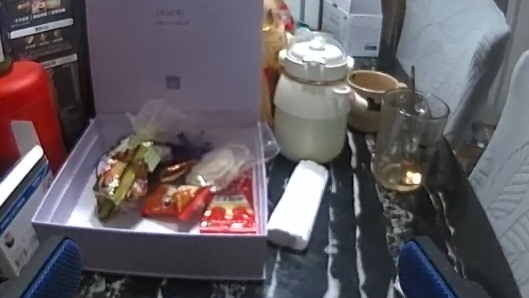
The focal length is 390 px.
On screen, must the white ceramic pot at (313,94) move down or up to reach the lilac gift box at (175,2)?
up
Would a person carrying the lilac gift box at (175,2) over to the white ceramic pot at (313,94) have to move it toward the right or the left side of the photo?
right
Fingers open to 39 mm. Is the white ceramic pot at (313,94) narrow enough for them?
nope
